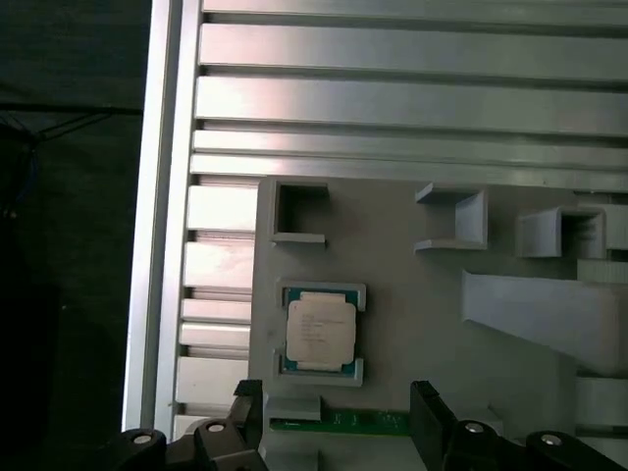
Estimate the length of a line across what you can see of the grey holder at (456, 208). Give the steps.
Real size ≈ 3.6 cm
Edges: (450, 184), (450, 248)
Size in the image = 248 − 184 = 64 px
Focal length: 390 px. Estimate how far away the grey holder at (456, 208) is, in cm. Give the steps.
Distance = focal length × real size / size in the image = 390 × 3.6 / 64 = 21.9 cm
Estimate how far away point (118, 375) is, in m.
1.079
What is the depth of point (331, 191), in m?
0.242
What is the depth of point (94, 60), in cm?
115.3
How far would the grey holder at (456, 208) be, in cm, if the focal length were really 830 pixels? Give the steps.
Distance = focal length × real size / size in the image = 830 × 3.6 / 64 = 46.7 cm
